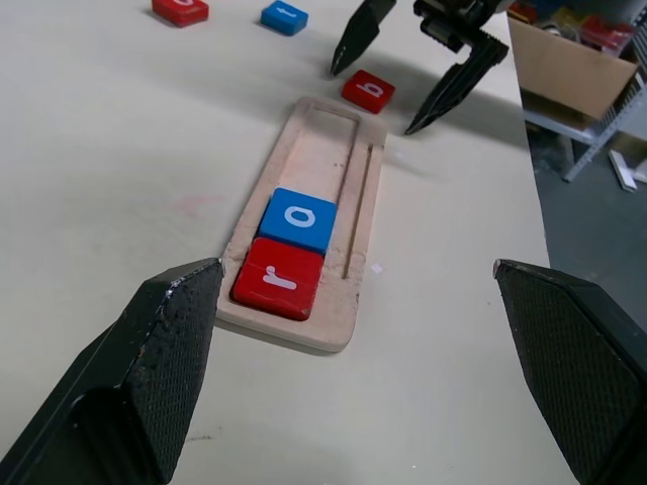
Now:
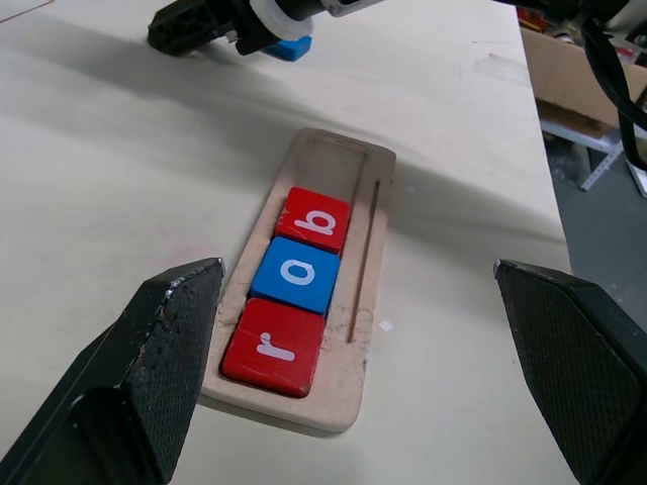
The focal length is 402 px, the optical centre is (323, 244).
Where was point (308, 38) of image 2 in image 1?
[305, 15]
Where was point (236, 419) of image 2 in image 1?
[244, 338]
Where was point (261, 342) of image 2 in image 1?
[266, 273]
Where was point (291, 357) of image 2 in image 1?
[293, 286]
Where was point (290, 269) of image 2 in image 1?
[293, 214]
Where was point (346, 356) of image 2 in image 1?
[341, 289]
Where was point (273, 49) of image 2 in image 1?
[272, 23]
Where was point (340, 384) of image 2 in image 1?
[336, 312]
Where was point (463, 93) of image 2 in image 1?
hidden
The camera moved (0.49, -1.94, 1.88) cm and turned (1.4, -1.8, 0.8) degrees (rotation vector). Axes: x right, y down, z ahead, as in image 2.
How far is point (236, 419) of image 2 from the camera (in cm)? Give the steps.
Match in image 1: (244, 338)
Lens distortion: small
With the camera's turn undone = (244, 338) rotated by (-1.4, 1.8, -0.8) degrees = (258, 349)
Parallax in y = 349 - 419 = -70 px
Pixels from centre = 349 - 244 = 105 px
Depth = (focal length × move down - pixels from centre × move ahead) / parallax = (402 × (-1.94) - 105 × 1.88) / (-70) = (-779.88 - 197.4) / (-70) = -977.28 / (-70) = 14.0 cm
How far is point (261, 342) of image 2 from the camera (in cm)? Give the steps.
Match in image 1: (266, 273)
Lens distortion: small
With the camera's turn undone = (266, 273) rotated by (-1.4, 1.8, -0.8) degrees = (279, 283)
Parallax in y = 283 - 342 = -59 px
Pixels from centre = 283 - 244 = 39 px
Depth = (focal length × move down - pixels from centre × move ahead) / parallax = (402 × (-1.94) - 39 × 1.88) / (-59) = (-779.88 - 73.32) / (-59) = -853.2 / (-59) = 14.5 cm
